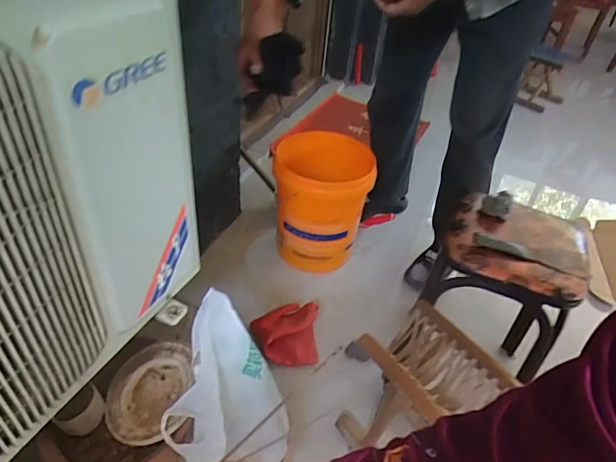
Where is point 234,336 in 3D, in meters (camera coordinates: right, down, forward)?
(-0.135, 0.195, 0.819)

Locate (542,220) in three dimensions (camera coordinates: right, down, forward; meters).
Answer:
(0.532, -0.024, 1.005)

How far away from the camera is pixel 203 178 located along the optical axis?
4.829 feet

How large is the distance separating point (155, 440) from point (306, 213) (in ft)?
2.393

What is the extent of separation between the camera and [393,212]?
1819 mm

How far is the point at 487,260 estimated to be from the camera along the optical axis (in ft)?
2.879

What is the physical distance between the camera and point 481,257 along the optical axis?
2.885 ft

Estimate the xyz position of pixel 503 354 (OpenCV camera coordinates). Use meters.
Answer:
(0.585, 0.370, 1.329)

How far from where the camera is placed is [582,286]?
0.832 meters

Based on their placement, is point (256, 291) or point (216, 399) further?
point (256, 291)

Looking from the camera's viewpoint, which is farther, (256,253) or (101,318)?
(256,253)

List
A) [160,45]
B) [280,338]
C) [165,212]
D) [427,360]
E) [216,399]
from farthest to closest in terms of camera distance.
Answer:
[280,338], [427,360], [216,399], [165,212], [160,45]

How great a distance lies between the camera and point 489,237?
0.921 m

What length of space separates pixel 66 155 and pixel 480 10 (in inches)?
47.54

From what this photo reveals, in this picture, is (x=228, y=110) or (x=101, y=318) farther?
(x=228, y=110)

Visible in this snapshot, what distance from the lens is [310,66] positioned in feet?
8.867

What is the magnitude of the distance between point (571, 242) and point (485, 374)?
0.351 metres

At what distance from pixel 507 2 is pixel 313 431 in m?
1.235

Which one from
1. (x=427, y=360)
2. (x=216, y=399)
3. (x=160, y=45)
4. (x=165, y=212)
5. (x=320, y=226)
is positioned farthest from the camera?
(x=320, y=226)

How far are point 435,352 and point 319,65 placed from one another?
7.406 feet

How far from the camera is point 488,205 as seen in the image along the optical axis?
99.6cm

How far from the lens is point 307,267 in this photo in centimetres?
148.5

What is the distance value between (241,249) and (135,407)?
2.660 ft
